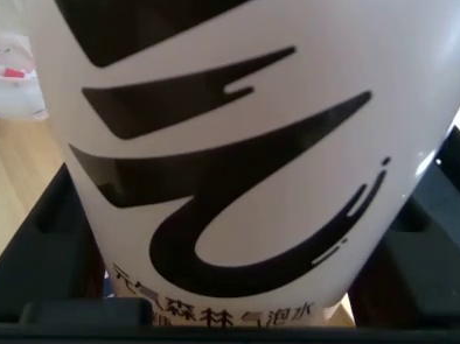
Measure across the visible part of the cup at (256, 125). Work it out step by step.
True size ~ 6.5 cm
Edges: (56, 125), (451, 125)
Size in the image = 451 - 56 = 395 px
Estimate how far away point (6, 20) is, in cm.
39.9
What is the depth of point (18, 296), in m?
0.066
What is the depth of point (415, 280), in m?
0.069
